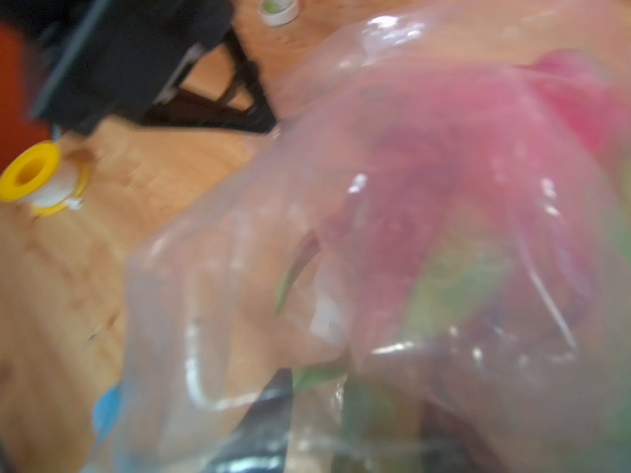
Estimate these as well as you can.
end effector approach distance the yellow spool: 6 inches
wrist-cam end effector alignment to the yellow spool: 11 inches left, 1 inch up
